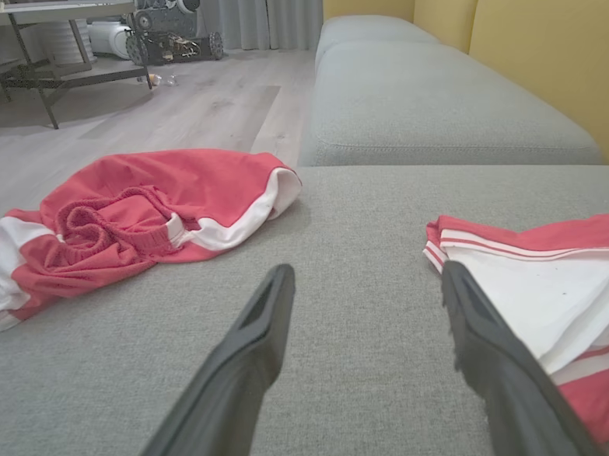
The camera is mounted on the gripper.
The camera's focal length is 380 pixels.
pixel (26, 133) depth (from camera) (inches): 70.5
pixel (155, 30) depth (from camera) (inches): 119.1
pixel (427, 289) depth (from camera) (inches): 10.5
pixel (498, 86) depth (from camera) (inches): 34.1
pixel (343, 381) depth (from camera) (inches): 8.6
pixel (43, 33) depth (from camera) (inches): 110.8
